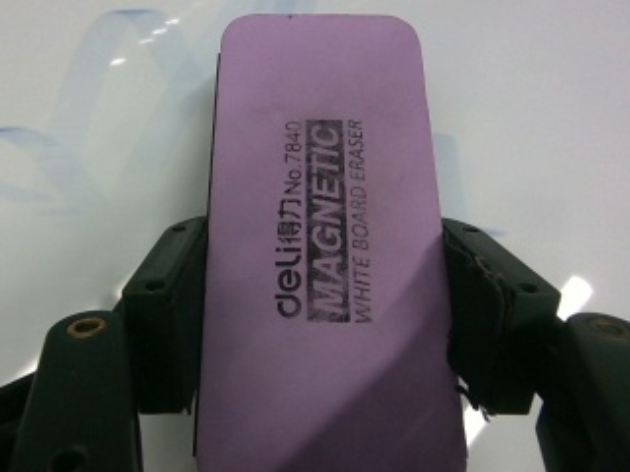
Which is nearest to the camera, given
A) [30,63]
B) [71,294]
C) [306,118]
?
[306,118]

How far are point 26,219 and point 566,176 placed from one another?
16.4cm

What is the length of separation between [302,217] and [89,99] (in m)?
0.094

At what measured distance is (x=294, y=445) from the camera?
0.075 m

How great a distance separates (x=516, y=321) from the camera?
0.068 metres

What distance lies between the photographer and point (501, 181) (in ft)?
0.444

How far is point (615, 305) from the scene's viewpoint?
117mm

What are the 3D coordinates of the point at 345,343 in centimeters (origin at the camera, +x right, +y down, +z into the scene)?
(0.5, 2.0, 8.0)

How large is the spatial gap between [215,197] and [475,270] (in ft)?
0.166

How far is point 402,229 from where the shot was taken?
0.285 feet

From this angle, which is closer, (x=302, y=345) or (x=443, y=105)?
(x=302, y=345)

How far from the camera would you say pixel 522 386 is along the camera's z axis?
71 millimetres

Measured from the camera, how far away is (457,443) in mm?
77

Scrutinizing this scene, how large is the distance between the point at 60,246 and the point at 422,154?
10.1 centimetres

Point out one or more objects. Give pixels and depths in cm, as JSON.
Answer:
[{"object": "purple eraser", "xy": [325, 244], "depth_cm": 8.5}]

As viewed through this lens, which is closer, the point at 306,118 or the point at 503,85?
the point at 306,118

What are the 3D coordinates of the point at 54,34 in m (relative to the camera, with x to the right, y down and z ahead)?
(-0.090, -0.070, 0.139)

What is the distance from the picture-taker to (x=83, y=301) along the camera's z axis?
113 millimetres
